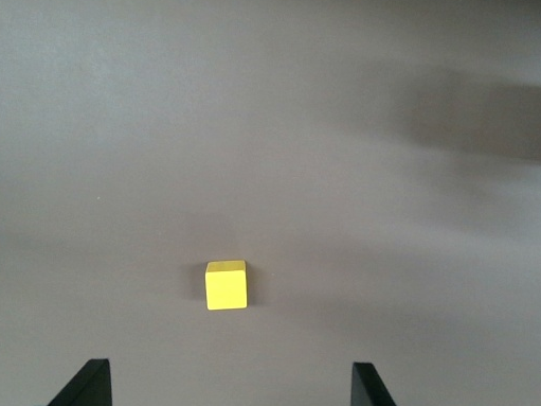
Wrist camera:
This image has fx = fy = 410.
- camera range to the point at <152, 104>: 51.6 cm
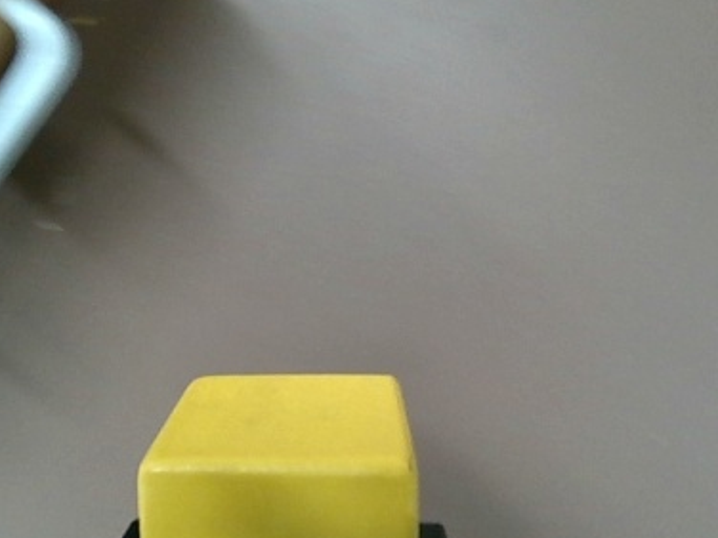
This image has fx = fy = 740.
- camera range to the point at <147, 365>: 45.2 cm
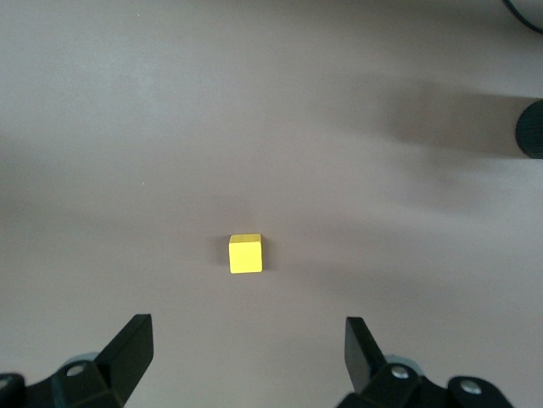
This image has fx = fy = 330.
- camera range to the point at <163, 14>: 48.7 cm
